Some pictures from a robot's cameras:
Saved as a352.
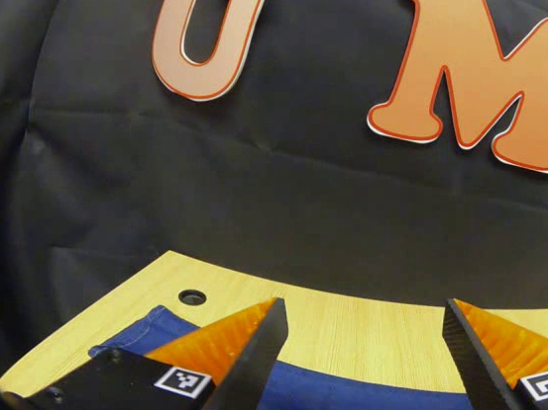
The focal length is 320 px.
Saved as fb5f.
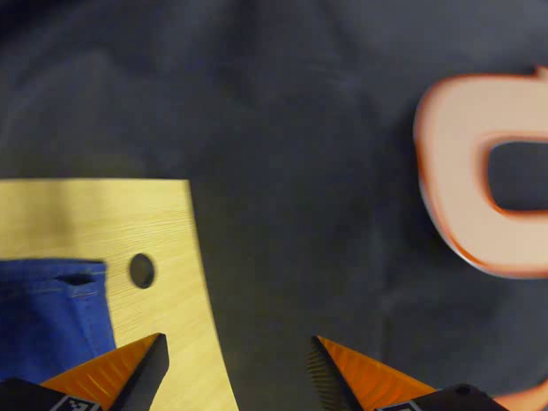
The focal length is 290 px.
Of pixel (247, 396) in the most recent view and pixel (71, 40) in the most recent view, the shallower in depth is pixel (71, 40) in the most recent view.
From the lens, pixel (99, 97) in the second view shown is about 46.7cm away.
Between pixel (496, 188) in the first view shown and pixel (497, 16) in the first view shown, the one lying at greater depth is pixel (496, 188) in the first view shown.
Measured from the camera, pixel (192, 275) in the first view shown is 67.0cm away.
